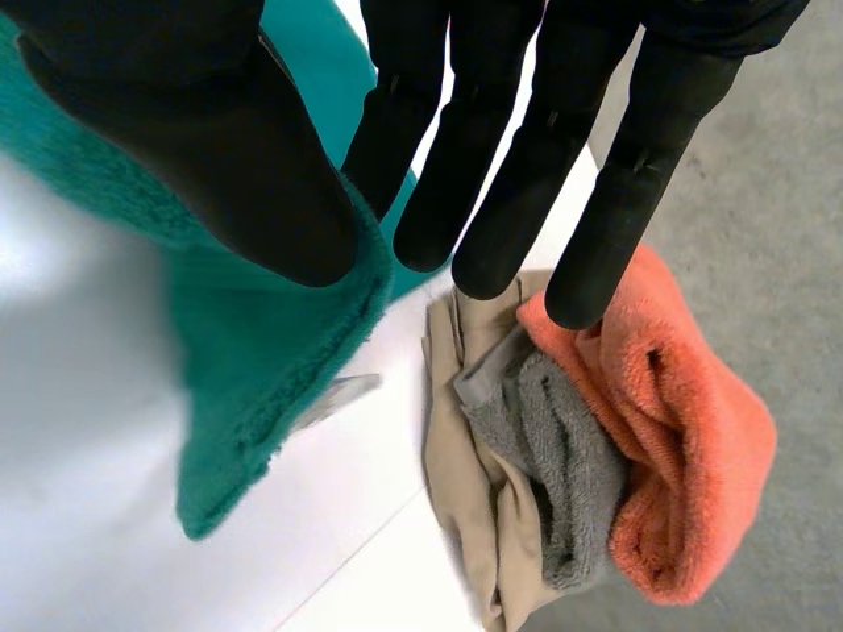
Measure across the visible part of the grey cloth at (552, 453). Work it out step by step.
True size ≈ 15.0 cm
Opposite edges: (501, 343), (608, 570)
Size in pixels = sqrt((608 - 501)^2 + (570 - 343)^2) = 251 px
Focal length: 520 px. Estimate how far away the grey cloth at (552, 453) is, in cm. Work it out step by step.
Distance from the camera = focal length * true size / size in pixels = 520 * 15.0 / 251 = 31.1 cm
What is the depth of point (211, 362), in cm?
26.6
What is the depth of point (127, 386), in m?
0.242
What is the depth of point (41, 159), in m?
0.234
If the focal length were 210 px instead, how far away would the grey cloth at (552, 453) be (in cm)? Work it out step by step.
Distance from the camera = focal length * true size / size in pixels = 210 * 15.0 / 251 = 12.5 cm
